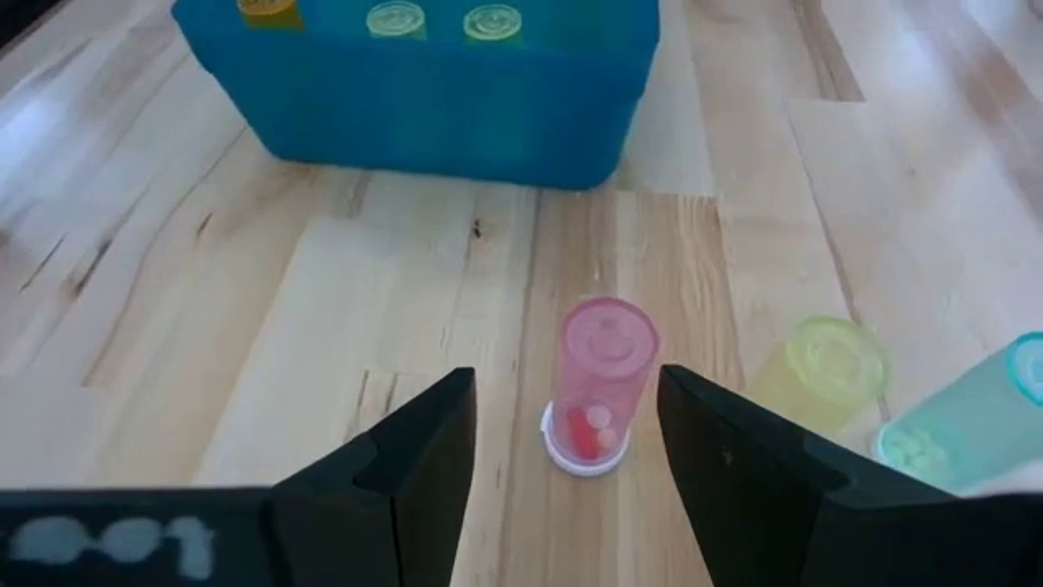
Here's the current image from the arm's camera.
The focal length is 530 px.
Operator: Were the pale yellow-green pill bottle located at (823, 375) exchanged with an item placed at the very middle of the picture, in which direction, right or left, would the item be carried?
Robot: right
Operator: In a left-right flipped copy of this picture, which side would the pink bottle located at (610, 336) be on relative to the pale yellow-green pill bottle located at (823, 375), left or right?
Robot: right
